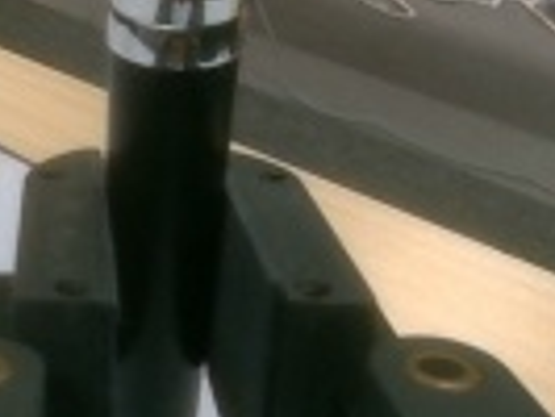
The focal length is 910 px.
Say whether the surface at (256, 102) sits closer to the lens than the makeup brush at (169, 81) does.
No
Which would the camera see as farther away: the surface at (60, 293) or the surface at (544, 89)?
The surface at (544, 89)
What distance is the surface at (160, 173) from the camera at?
3.0 inches
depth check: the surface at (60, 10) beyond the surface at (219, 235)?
Yes
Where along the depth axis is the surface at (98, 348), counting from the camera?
2.9 inches
